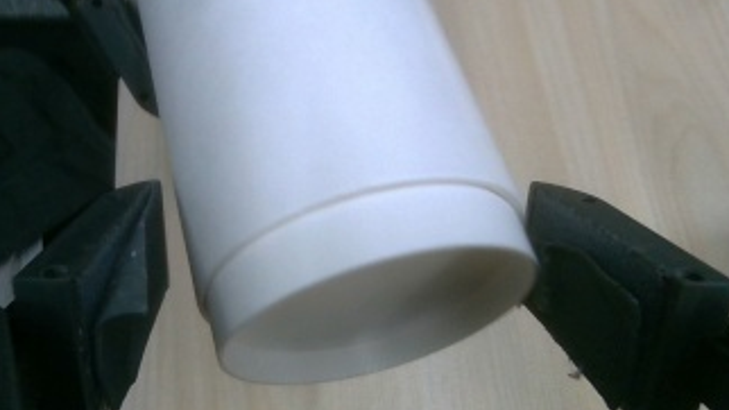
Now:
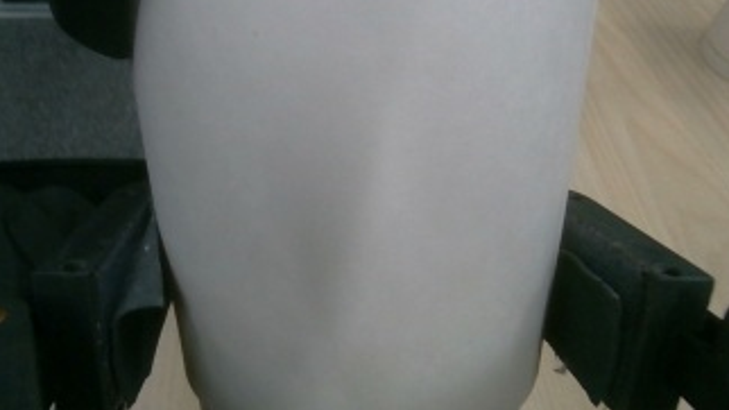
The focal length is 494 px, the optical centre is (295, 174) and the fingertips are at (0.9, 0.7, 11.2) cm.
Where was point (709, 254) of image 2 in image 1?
[656, 116]
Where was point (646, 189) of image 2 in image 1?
[610, 51]
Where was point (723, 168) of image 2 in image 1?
[687, 30]
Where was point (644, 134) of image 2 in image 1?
out of view
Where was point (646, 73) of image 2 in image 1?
out of view
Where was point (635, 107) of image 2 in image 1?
out of view
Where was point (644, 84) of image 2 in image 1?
out of view
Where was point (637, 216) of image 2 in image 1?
[597, 79]
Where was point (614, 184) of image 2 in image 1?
[581, 47]
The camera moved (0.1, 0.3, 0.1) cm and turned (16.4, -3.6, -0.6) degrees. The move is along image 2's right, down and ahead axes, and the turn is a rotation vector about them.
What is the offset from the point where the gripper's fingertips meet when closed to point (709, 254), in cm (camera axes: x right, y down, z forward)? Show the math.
Same point in image 1: (656, 116)
Lens distortion: small
Without the rotation = (656, 116) rotated by (-16.4, 3.6, 0.6) degrees = (709, 263)
Shift in y = 263 - 254 = 9 px, too small to triangulate
Estimated depth ≈ 21.6 cm
Right of the camera ≈ 18.3 cm
Down from the camera ≈ 3.6 cm
Offset = (right, down, depth) - fingertips = (18.3, 3.6, 21.6) - (0.9, 0.7, 11.2) = (17.4, 2.9, 10.4) cm
Between the fingers? no
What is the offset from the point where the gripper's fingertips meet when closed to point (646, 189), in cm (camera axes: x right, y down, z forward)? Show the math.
Same point in image 1: (610, 51)
Lens distortion: small
Without the rotation = (610, 51) rotated by (-16.4, 3.6, 0.6) degrees = (646, 196)
Shift in y = 196 - 189 = 7 px, too small to triangulate
Estimated depth ≈ 23.6 cm
Right of the camera = (x - centre x) · depth / focal length = (646 - 295) · 23.6 / 494 = 16.8 cm
Down from the camera = (y - centre y) · depth / focal length = (189 - 174) · 23.6 / 494 = 0.7 cm
Offset = (right, down, depth) - fingertips = (16.8, 0.7, 23.6) - (0.9, 0.7, 11.2) = (15.9, 0.0, 12.4) cm
Between the fingers? no
